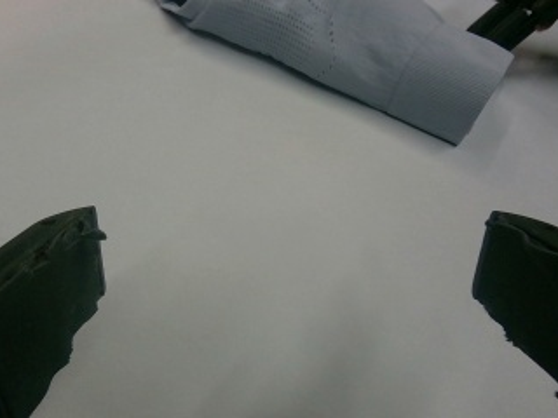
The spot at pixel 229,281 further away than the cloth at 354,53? No
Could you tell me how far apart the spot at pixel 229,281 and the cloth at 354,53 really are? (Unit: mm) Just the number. 191
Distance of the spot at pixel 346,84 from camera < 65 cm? Yes
